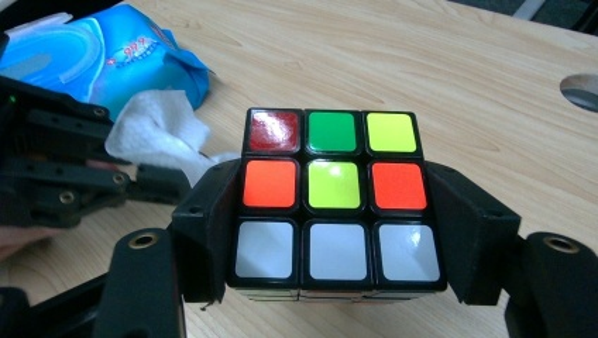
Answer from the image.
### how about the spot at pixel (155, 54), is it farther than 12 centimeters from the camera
yes

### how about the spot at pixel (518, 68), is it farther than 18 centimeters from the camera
yes

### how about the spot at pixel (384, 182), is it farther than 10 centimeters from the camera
no

